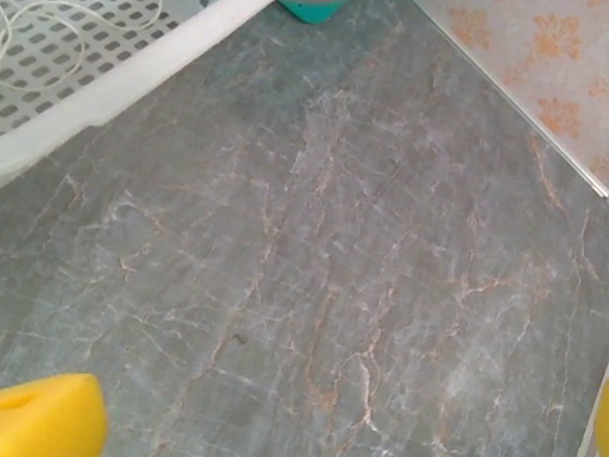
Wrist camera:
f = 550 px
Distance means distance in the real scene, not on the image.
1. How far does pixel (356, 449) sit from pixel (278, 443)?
5 centimeters.
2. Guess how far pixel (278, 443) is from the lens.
30 centimeters.
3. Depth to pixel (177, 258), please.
32 centimeters.
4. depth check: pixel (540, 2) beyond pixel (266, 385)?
Yes.
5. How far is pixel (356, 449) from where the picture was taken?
32 centimeters.
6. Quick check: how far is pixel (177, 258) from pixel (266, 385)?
9 centimeters.
